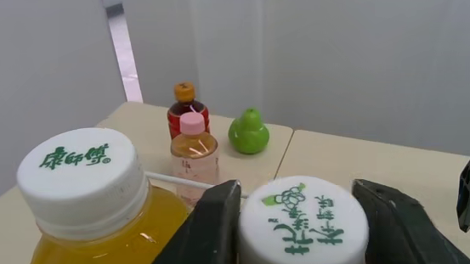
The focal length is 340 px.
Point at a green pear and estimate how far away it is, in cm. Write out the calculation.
Position in the image: (249, 133)
Edges: (239, 117), (258, 152)
Size in pixels = √((258 - 239)² + (152 - 117)²) = 40 px
Real size ≈ 6.8 cm
Distance = focal length × real size / size in pixels = 340 × 6.8 / 40 = 57.8 cm
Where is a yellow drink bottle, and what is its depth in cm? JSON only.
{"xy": [80, 242], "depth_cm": 9.3}
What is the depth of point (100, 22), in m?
0.785
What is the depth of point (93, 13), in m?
0.764
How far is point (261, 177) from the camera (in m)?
0.544
